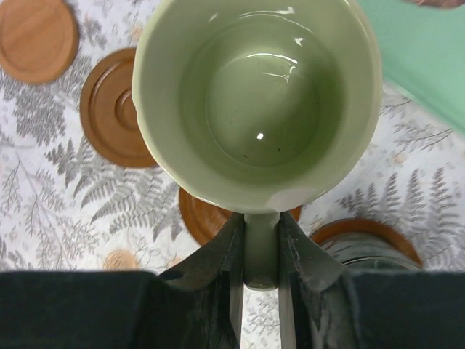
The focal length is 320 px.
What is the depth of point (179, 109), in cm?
12.2
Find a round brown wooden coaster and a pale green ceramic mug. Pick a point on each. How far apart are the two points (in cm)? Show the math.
Round brown wooden coaster: pixel (34, 27), depth ~ 29.8 cm
Pale green ceramic mug: pixel (256, 81), depth ~ 13.2 cm
Gap in the image plane ~ 24.1 cm
Depth gap = 29.8 - 13.2 = 16.6 cm
Distance = sqrt(gap in the image plane**2 + depth gap**2) = sqrt(24.1**2 + 16.6**2) = 29.3 cm
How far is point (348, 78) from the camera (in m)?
0.116
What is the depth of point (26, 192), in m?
0.313
